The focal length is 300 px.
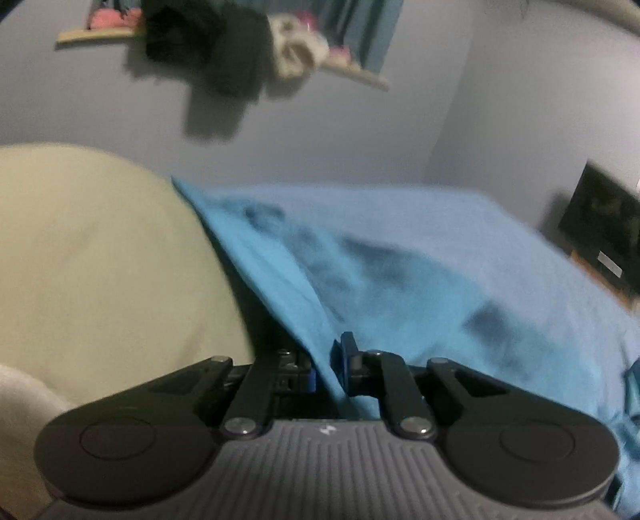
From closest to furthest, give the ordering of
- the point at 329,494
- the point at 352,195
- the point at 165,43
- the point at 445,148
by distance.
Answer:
the point at 329,494 → the point at 352,195 → the point at 165,43 → the point at 445,148

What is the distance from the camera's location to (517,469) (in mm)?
39

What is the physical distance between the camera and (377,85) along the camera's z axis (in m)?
1.470

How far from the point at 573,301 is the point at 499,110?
1.700 m

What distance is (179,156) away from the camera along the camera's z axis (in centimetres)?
116.0

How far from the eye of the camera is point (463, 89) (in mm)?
1754

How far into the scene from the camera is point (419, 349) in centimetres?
20.2

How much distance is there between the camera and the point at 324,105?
55.00 inches

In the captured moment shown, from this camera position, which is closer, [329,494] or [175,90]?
[329,494]

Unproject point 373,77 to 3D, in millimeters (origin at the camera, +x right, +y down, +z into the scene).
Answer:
(264, -1079, 1427)

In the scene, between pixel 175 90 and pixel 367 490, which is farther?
pixel 175 90

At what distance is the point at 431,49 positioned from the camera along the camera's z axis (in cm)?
147.0

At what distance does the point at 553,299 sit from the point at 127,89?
1534 millimetres

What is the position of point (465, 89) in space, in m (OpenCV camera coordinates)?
(1.025, -1.325, 1.748)

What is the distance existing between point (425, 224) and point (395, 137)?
1449 millimetres

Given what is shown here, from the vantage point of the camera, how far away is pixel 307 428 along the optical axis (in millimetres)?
61

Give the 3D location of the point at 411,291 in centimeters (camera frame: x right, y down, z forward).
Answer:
(7.2, 2.0, 24.8)

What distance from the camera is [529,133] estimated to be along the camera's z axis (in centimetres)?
146.6

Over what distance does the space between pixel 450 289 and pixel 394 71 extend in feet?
5.649

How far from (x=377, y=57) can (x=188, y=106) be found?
1065mm

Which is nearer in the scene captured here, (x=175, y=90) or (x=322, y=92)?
(x=175, y=90)

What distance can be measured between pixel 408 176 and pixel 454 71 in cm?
90.1

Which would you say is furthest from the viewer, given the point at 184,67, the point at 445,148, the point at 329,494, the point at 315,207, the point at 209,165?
the point at 445,148
